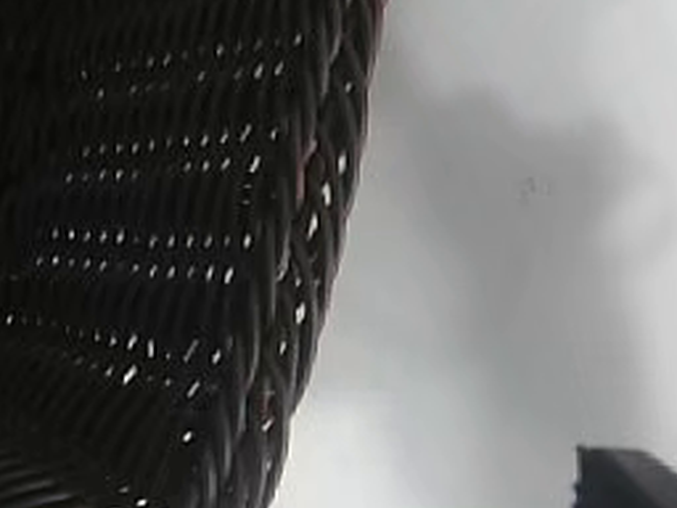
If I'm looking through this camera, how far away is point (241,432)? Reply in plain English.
Around 25.9 centimeters.
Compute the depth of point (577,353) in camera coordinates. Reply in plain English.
Close to 47.9 centimeters.
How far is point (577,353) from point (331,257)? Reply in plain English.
Straight line: 21.8 centimeters.
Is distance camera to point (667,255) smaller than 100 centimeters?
yes
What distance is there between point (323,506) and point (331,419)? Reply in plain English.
Best guess: 2.6 centimeters.
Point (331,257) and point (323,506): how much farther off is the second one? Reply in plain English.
I'd say 12.6 centimeters.
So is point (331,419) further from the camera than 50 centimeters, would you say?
no
